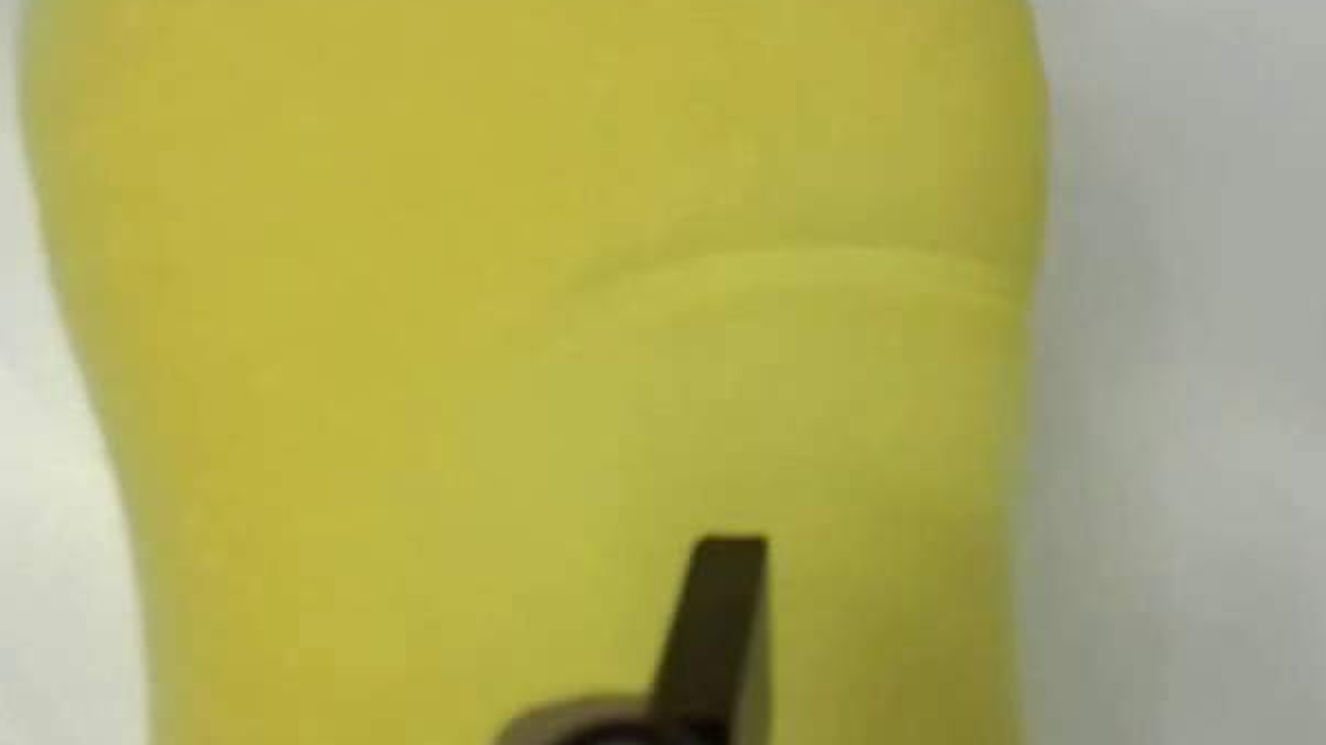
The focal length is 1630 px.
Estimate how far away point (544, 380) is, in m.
0.19
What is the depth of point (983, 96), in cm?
20.4
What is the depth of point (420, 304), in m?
0.18
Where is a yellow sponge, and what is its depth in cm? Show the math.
Location: (533, 58)
Endpoints: (81, 355), (1023, 337)
Size in the image = √((1023 − 81)² + (355 − 337)²) = 942 px
True size ≈ 11.0 cm
Depth = focal length × true size / size in the image = 1630 × 11.0 / 942 = 19.0 cm
